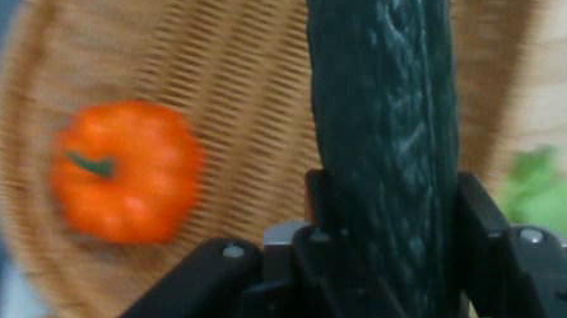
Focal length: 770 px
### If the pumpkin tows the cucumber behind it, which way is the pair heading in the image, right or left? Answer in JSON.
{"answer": "left"}

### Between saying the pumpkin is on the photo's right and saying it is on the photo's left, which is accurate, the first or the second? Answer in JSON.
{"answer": "the second"}

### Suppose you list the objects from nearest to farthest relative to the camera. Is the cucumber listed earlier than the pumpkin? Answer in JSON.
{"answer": "yes"}

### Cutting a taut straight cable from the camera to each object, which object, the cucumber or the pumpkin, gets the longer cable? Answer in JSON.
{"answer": "the pumpkin"}

